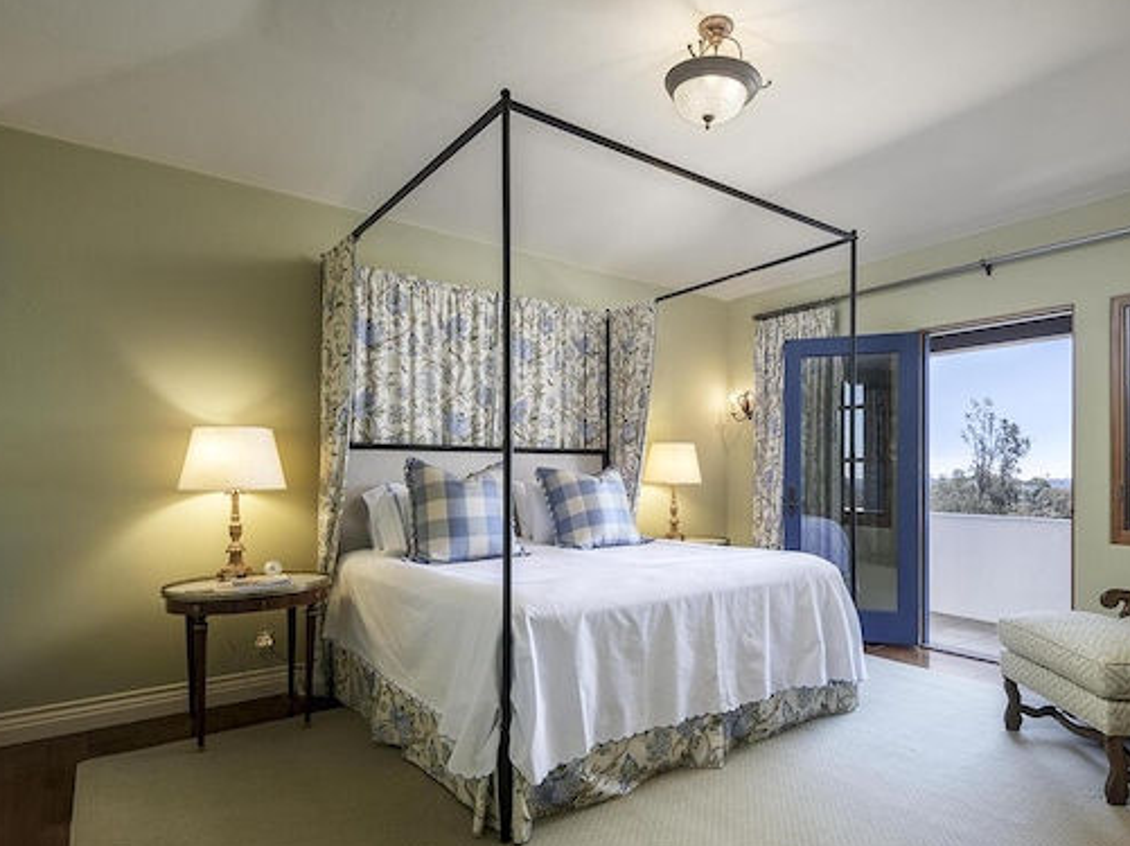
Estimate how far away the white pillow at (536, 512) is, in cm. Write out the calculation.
Edges: (528, 480), (538, 544)
True size ≈ 38.8 cm
Size in pixels = sqrt((538 - 528)^2 + (544 - 480)^2) = 65 px
Focal length ≈ 680 px
Distance = focal length * true size / size in pixels = 680 * 38.8 / 65 = 405.9 cm
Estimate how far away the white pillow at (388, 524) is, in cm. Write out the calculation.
Edges: (384, 483), (387, 555)
True size ≈ 37.0 cm
Size in pixels = sqrt((387 - 384)^2 + (555 - 483)^2) = 72 px
Distance = focal length * true size / size in pixels = 680 * 37.0 / 72 = 349.4 cm
